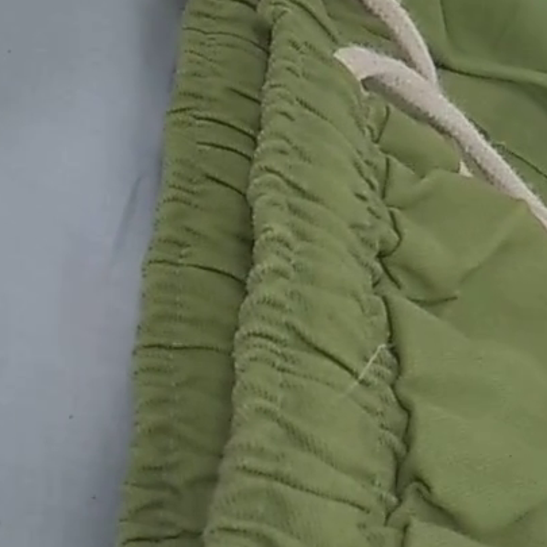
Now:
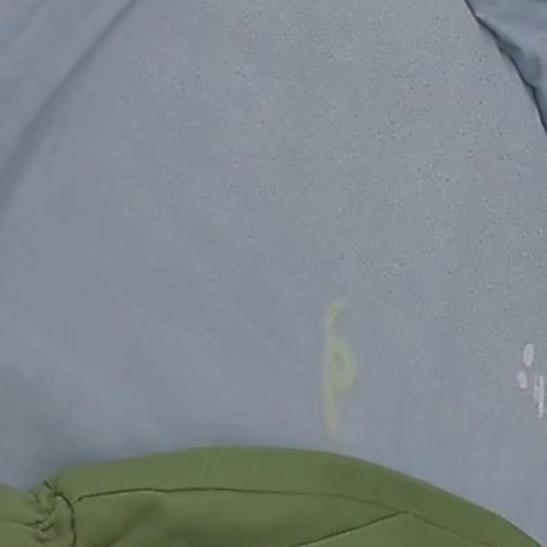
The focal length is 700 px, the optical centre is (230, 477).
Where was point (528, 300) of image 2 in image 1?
out of view
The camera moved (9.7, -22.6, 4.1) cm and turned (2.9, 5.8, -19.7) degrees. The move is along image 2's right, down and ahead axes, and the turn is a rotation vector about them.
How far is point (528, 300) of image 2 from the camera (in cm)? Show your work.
Same point in image 1: out of view, so can't triangulate
Depth by eye ~ 40.7 cm
